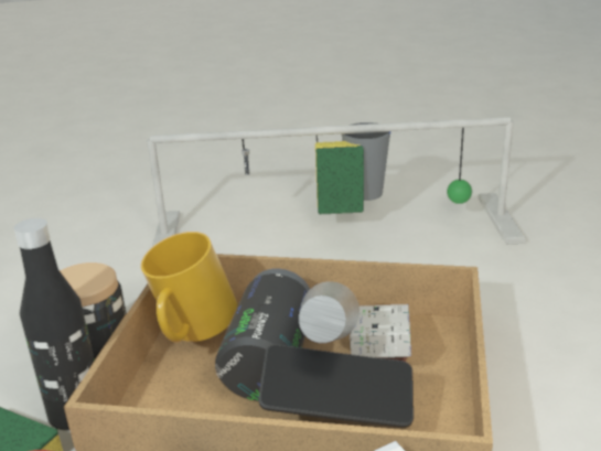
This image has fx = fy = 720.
distance from the cup at [329, 312] to the surface at [396, 245] is roughly 40 centimeters
distance from the jar at [260, 329] to the surface at [424, 324] is roughly 24 centimeters
Between the surface at [251, 400] and the surface at [354, 311], the distance is 15 centimeters.
